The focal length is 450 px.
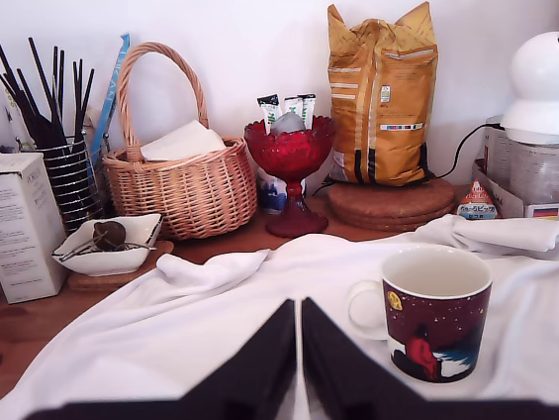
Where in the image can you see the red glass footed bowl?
[292, 155]

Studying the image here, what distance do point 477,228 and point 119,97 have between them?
1.528ft

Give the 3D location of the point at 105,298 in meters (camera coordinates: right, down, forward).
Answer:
(-0.184, 0.094, 0.477)

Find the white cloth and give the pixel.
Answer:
(207,309)

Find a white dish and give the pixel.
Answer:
(108,249)

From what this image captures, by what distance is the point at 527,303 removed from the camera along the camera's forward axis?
0.412 m

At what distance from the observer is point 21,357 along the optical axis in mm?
419

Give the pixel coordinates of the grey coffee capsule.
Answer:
[286,123]

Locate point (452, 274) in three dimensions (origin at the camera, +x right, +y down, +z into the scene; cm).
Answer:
(14.2, 5.3, 37.0)

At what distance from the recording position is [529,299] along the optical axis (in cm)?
41.7

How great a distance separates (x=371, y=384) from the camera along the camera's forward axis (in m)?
0.083

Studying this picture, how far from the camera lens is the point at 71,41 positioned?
69.8cm

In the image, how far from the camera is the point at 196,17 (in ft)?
2.214

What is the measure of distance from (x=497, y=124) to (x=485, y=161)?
5.9 centimetres

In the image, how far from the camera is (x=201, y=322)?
436mm

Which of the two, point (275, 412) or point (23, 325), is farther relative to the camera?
point (23, 325)

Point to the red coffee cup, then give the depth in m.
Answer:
[439, 317], 0.313 m

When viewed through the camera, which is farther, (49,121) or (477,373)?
(49,121)

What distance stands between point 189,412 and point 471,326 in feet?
0.995

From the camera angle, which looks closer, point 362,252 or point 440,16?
point 362,252

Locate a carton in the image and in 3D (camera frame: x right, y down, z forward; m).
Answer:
[16,223], at (-0.283, 0.014, 0.485)

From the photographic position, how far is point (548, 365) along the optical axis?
1.122 feet

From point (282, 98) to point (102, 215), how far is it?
32.6 centimetres
